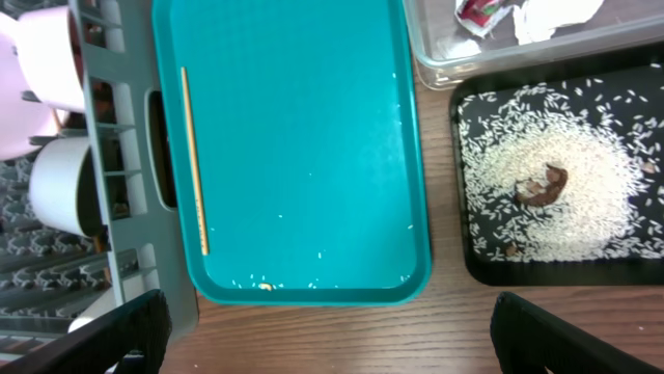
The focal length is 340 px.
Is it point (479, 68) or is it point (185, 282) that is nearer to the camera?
point (479, 68)

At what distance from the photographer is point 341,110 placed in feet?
1.195

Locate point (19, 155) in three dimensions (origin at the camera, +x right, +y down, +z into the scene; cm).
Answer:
(-37.2, -3.6, 40.0)

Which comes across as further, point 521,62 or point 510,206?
point 510,206

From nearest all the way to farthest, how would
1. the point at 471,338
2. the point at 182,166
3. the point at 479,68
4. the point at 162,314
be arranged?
the point at 162,314, the point at 479,68, the point at 471,338, the point at 182,166

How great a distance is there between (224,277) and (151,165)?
6.53 inches

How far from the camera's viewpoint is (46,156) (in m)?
0.353

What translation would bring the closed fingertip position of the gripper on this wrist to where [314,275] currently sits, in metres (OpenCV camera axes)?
(-0.016, 0.070, 0.297)

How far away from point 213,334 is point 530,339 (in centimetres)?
45.6

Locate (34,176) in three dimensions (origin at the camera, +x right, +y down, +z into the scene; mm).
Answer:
(-308, -10, 349)

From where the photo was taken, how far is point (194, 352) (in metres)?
0.465

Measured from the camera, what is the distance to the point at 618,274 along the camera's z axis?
295 mm

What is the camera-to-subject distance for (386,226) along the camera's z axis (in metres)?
0.361

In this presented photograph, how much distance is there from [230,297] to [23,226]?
37.6 cm

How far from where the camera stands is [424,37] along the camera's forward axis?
12.86 inches

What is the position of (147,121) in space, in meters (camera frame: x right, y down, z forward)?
(-0.220, -0.078, 0.406)

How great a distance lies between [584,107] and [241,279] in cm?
40.7

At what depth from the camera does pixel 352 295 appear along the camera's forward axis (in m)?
0.373

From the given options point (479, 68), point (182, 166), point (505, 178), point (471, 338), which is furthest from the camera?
point (182, 166)

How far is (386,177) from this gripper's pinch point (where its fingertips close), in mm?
272

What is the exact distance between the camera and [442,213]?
344mm

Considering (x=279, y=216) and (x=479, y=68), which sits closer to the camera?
(x=479, y=68)

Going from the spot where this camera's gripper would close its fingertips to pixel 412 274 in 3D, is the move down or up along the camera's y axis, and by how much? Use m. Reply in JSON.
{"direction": "down", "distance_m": 0.059}

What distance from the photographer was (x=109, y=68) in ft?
1.207

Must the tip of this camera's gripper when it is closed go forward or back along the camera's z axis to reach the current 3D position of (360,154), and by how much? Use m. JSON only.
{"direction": "forward", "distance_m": 0.267}

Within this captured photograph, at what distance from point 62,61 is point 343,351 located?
432mm

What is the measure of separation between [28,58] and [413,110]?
1.270 feet
